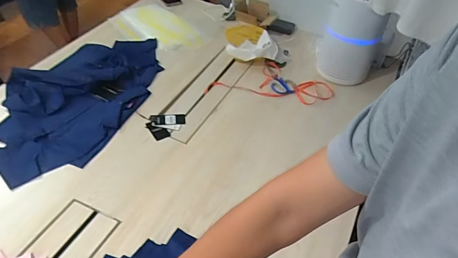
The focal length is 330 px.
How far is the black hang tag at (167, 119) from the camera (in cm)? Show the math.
Endpoints: (149, 119), (185, 119)
Actual size: about 11.6 cm
Size in pixels = 185 - 149 = 36 px
Depth = focal length * actual size / size in pixels = 330 * 11.6 / 36 = 106.3 cm
